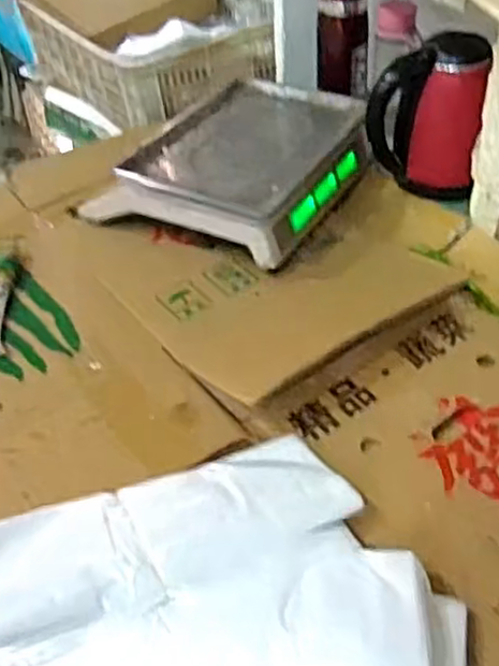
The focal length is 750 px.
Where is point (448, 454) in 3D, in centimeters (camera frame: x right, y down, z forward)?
(19.2, 11.6, 72.8)

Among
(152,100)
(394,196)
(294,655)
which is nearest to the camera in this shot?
(294,655)

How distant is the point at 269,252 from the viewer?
91.1 centimetres

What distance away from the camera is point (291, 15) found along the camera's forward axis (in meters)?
1.167

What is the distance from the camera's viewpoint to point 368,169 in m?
1.098

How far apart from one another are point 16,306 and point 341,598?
0.538 m

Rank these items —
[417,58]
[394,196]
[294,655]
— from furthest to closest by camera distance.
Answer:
[394,196] → [417,58] → [294,655]

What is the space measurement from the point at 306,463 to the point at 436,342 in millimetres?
232

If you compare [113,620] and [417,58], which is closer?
[113,620]

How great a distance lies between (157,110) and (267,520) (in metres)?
0.870

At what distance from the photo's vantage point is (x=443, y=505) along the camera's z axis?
0.687 meters

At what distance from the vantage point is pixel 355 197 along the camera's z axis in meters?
1.077

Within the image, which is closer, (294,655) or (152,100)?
(294,655)

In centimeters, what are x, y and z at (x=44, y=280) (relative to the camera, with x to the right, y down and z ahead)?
(-25.6, -6.7, 95.7)

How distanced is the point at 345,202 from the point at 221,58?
0.425 m

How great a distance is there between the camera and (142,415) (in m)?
0.783

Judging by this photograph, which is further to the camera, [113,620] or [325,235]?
[325,235]

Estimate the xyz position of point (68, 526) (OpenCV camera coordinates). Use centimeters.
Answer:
(-14.5, 15.4, 63.4)

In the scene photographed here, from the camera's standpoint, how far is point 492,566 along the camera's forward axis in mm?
641

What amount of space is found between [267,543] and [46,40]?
127.4 cm

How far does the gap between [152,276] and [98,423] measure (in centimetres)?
24.0

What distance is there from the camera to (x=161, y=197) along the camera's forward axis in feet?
3.091

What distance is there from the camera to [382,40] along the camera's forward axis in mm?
1049
